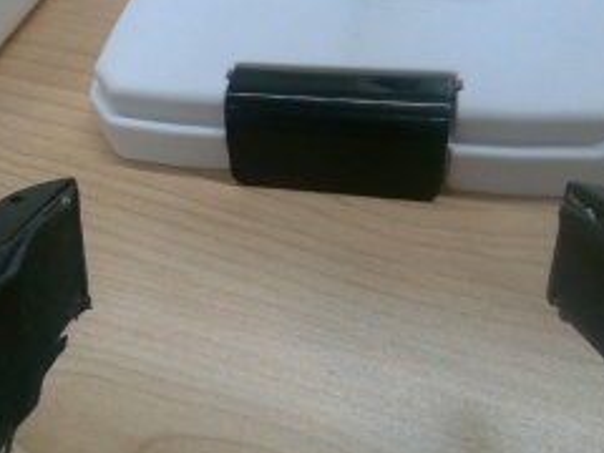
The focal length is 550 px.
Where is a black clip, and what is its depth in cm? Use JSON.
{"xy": [338, 129], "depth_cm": 16.4}
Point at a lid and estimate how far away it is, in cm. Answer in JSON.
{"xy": [479, 11], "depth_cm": 18.0}
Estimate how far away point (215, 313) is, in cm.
15.8
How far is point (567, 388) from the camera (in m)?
0.134
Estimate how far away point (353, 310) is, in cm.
15.3
